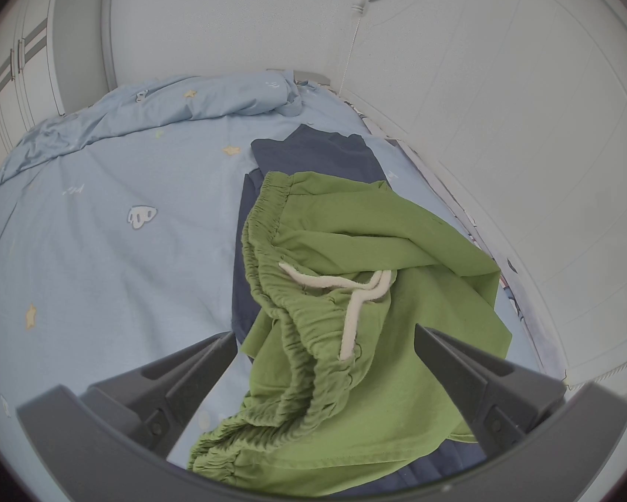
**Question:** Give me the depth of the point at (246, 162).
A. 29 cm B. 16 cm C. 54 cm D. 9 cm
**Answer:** A.

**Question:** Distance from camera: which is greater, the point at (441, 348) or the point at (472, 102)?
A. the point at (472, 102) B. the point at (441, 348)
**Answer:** A.

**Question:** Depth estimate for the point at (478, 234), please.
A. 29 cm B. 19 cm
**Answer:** A.

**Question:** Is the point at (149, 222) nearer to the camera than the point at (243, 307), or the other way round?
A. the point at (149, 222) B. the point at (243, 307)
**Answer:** B.

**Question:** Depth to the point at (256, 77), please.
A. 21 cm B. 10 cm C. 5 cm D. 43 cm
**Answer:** D.

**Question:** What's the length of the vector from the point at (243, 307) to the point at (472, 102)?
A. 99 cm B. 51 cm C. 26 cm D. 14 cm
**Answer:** B.

